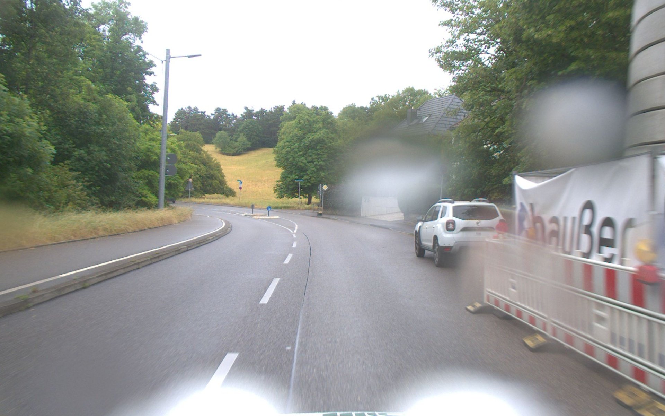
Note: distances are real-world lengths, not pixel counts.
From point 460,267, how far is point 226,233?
1604 centimetres

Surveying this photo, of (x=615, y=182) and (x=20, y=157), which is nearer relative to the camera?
(x=615, y=182)

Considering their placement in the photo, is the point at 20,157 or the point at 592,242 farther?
the point at 20,157

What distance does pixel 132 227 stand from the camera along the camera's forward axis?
22428 millimetres

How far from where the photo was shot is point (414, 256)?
16603mm

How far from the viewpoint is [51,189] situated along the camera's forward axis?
21.4m

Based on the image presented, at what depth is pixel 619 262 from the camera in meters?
5.00

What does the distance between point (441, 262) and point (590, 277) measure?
29.3 feet

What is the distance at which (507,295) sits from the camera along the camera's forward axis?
7671 millimetres

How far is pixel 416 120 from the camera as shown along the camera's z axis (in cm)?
5918

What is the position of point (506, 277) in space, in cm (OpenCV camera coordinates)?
(231, 96, 769)

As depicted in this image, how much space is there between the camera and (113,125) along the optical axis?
27.4 metres

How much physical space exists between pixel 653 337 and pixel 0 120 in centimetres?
1990

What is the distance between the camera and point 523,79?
43.3 ft

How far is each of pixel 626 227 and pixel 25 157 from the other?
19.8m

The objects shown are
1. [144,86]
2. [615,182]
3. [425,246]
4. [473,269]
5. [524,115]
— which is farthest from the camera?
[144,86]

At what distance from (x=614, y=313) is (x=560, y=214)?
1.63m

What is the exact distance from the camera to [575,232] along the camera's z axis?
601cm

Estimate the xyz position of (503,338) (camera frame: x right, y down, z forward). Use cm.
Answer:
(202, 156, 683)

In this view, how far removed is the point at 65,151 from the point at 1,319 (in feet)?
70.4

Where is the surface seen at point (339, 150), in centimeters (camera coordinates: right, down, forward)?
(16, -730, 7878)

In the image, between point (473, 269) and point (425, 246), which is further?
point (425, 246)

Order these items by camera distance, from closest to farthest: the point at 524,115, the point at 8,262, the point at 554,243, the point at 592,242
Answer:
the point at 592,242, the point at 554,243, the point at 8,262, the point at 524,115
